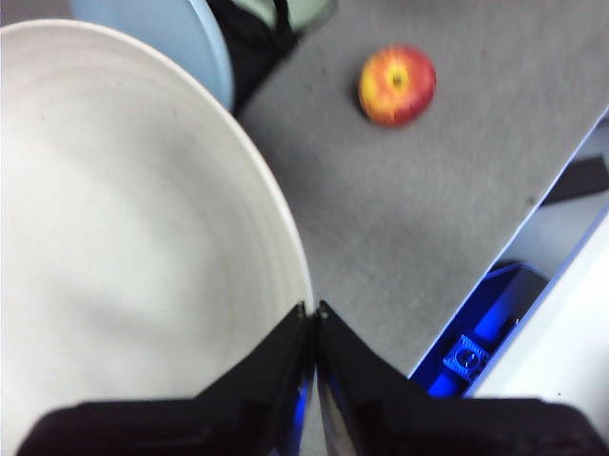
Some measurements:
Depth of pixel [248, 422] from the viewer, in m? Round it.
Pixel [248, 422] sits about 0.06 m away.

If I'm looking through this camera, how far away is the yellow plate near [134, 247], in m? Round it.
It's 0.18 m away.

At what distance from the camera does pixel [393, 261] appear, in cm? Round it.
41 cm, roughly.

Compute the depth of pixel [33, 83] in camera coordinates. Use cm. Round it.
I'd estimate 15 cm.

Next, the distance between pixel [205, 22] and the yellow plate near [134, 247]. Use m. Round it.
Roughly 0.22 m in a straight line.

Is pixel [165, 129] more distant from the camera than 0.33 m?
No

